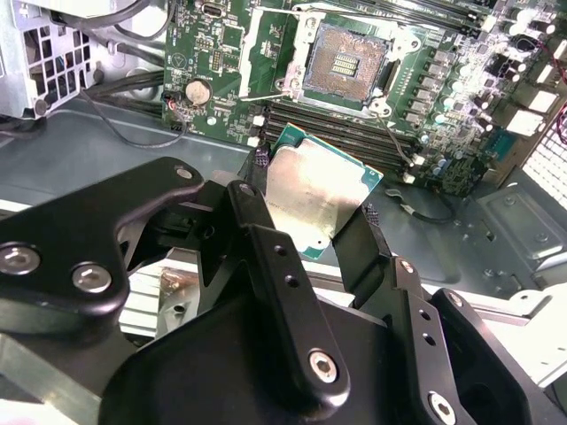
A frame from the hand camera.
> what is distance of the spot at 374,94 to the camera
No need to be exact.
Looks like 12 in.
> If I'm looking through this camera, how far away is the cpu seen at 314,199? No need to be exact.
Close to 6 in.
> depth of the spot at 151,286
No need to be exact.
Roughly 18 in from the viewpoint.
> Find the real distance, not the image one, between the spot at 151,286 and the cpu seen at 314,199. No need to be exact.
It comes to 15 in.
> So how far away from us is the spot at 532,325 in this picture? No need to be exact.
Estimated at 9 in.
